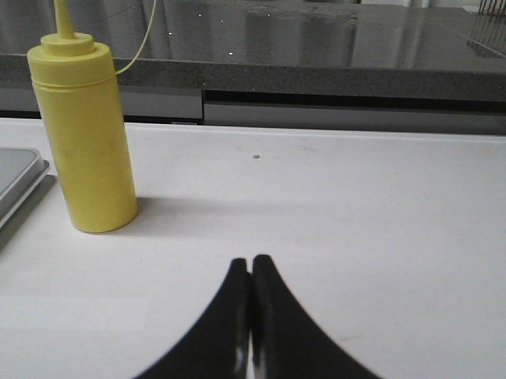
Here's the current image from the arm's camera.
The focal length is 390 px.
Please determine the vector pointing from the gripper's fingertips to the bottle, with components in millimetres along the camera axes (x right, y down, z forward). (-132, -105, 172)
